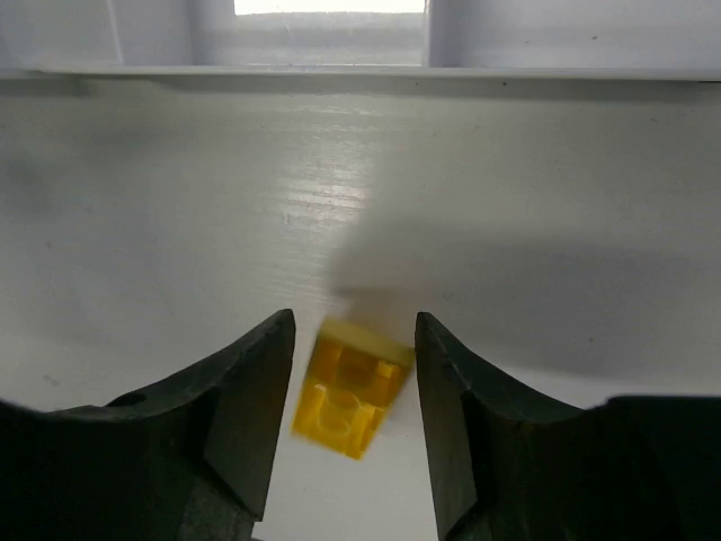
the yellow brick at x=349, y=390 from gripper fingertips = 34 mm
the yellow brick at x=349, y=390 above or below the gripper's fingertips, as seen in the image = below
